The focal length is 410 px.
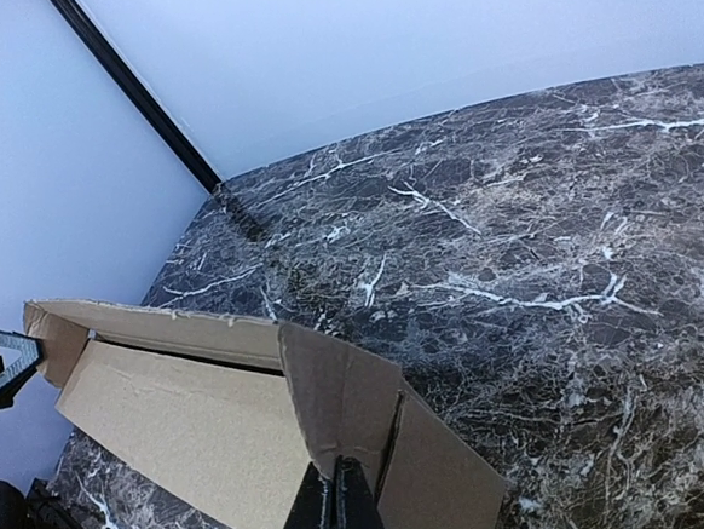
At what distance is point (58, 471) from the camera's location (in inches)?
18.48

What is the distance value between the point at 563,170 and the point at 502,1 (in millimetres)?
270

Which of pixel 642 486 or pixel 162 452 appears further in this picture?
pixel 642 486

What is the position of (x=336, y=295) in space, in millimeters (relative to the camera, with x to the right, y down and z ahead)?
(-16, 34, 448)

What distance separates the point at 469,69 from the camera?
567 mm

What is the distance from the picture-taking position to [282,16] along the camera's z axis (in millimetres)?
576

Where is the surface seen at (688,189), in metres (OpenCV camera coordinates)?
(0.326, -0.072, 0.305)

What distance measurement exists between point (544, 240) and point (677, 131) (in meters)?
0.23

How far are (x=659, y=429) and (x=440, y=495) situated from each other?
7.43 inches

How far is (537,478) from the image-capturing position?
0.23 meters

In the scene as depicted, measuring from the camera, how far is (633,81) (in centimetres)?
44.0

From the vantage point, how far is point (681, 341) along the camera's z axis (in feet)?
0.77

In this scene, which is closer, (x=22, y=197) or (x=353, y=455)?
(x=353, y=455)

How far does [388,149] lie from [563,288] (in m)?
0.37

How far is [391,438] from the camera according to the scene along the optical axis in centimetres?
10.4

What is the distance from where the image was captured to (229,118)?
765 millimetres

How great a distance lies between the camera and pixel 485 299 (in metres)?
0.35

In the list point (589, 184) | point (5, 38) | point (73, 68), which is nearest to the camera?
point (589, 184)

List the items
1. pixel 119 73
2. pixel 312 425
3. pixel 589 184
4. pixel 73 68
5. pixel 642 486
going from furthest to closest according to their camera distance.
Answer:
1. pixel 119 73
2. pixel 73 68
3. pixel 589 184
4. pixel 642 486
5. pixel 312 425

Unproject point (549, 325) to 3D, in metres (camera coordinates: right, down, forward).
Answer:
(0.159, 0.048, 0.305)

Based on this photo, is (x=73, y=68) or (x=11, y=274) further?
(x=73, y=68)

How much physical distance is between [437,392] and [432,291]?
106 millimetres

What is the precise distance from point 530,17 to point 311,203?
1.393 feet
